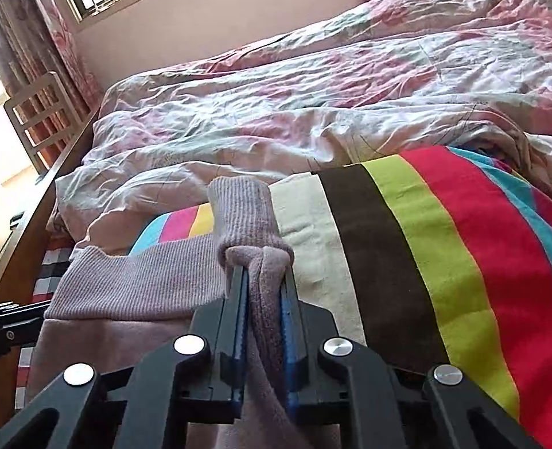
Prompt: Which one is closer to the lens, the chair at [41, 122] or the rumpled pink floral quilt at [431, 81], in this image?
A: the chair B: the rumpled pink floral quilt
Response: B: the rumpled pink floral quilt

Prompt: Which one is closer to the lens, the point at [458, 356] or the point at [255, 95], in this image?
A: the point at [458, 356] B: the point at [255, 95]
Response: A: the point at [458, 356]

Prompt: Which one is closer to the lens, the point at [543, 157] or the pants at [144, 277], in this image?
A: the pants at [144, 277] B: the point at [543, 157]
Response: A: the pants at [144, 277]

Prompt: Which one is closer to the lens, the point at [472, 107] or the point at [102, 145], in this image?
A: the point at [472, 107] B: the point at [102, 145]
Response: A: the point at [472, 107]

